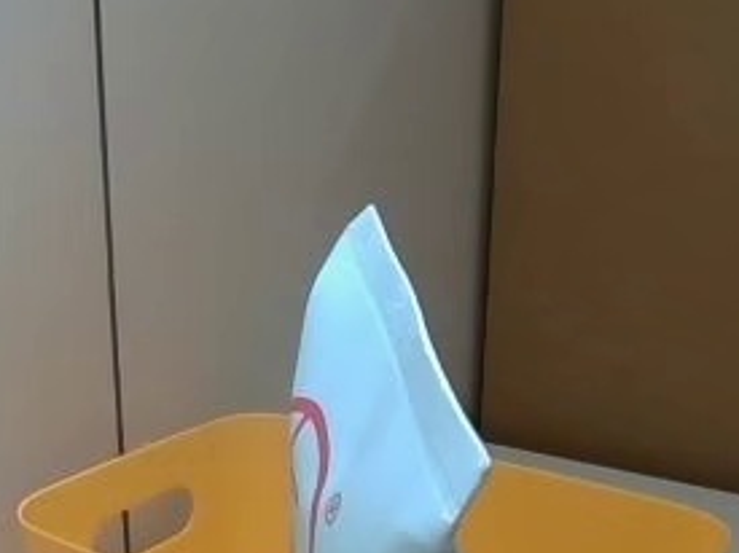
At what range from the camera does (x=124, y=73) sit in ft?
1.807

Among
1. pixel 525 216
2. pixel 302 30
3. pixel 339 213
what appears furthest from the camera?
pixel 525 216

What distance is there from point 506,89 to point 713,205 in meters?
0.193

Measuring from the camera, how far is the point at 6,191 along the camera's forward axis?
49.0cm

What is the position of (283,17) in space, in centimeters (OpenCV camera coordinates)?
(-5.3, -15.5, 66.1)

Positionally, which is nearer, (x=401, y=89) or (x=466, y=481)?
(x=466, y=481)

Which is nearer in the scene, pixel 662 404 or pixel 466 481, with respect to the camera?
pixel 466 481

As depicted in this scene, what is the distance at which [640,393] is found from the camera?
872 mm

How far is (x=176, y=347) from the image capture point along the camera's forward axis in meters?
0.607

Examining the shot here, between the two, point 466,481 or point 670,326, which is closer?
point 466,481

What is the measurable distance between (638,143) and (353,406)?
2.440ft

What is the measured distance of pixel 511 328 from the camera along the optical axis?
929 mm

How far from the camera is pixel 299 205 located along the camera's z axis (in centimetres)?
69.9

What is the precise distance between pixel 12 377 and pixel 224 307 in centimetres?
16.7

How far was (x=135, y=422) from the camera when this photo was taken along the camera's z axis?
58.3cm

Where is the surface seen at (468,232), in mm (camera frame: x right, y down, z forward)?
(84, -36, 917)

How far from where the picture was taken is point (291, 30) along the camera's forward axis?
66.9 centimetres

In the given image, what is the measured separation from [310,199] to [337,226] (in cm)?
4.0

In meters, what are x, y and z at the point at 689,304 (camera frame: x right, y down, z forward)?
(0.248, 0.024, 0.839)

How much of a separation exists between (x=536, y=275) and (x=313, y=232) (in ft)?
0.865

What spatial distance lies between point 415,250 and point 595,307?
0.162 metres

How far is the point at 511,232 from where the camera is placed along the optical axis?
36.01 inches

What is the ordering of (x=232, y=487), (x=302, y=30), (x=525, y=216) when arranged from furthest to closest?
1. (x=525, y=216)
2. (x=302, y=30)
3. (x=232, y=487)
